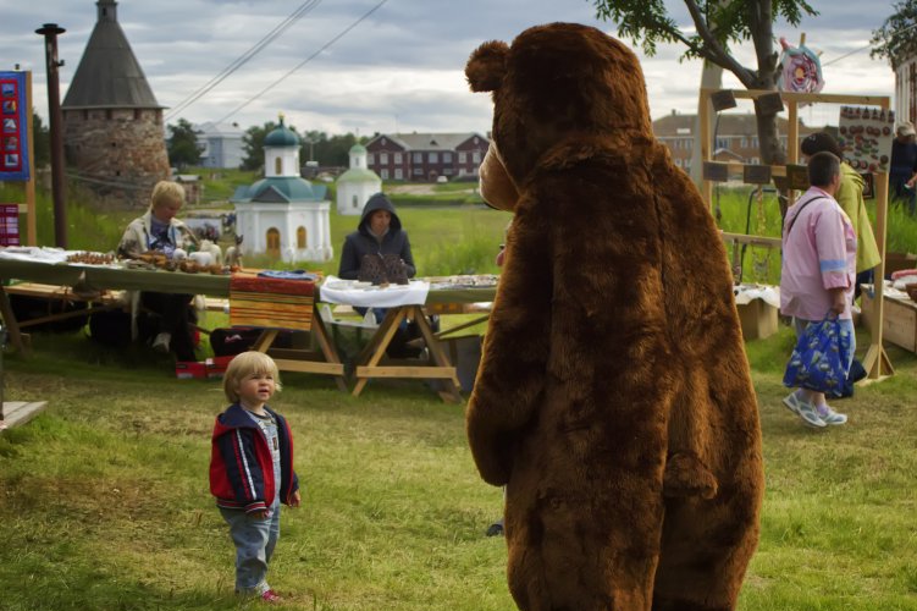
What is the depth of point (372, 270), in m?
10.438
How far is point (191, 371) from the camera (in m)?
10.430
